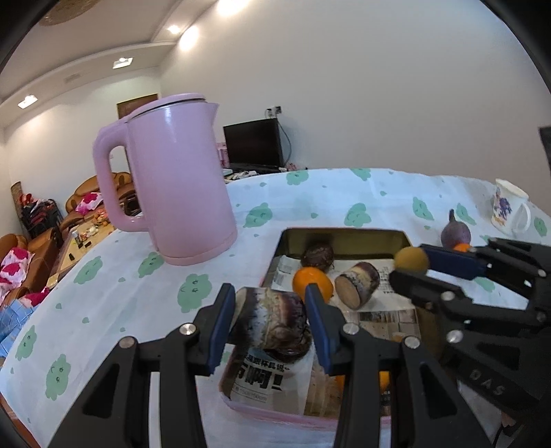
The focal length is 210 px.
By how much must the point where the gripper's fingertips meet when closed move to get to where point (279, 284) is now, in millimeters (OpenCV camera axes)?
(10, 18, 95)

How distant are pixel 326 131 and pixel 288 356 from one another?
1593 millimetres

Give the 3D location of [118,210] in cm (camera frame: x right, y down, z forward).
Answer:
(-21.7, -3.6, 24.3)

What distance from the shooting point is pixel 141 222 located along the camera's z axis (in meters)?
0.265

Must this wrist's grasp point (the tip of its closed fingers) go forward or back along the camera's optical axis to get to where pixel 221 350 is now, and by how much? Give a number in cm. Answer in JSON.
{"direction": "back", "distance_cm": 5.1}

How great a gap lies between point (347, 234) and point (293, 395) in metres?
0.178

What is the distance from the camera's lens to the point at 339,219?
1.134 feet

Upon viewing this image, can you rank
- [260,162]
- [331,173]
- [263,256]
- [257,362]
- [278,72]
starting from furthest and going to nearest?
[260,162] > [278,72] > [331,173] > [263,256] > [257,362]

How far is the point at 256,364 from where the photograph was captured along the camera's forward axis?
0.143m

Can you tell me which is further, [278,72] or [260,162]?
[260,162]

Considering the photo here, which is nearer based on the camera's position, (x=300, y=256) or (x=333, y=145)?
(x=300, y=256)

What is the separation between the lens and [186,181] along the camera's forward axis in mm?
243

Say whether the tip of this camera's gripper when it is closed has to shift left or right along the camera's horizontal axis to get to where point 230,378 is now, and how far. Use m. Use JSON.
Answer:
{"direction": "left", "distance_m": 0.026}

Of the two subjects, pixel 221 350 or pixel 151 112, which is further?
pixel 151 112

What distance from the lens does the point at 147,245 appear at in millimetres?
331

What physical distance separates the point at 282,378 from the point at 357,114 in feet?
4.965

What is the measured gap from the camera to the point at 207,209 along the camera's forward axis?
27.2 centimetres

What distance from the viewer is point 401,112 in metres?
0.954

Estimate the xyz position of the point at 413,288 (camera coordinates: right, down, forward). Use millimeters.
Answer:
(84, 31, 99)

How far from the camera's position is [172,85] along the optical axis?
8.705 ft

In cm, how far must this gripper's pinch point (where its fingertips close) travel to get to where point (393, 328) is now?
12.6

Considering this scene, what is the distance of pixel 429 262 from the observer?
11.9 cm

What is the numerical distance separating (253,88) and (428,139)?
5.187 feet

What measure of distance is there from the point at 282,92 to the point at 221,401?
1909mm

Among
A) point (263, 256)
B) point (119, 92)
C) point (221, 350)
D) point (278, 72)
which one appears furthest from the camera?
point (119, 92)

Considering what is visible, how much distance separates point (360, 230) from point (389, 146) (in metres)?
1.262

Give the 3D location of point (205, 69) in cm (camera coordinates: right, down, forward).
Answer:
(-82.0, -211.2, 195.6)
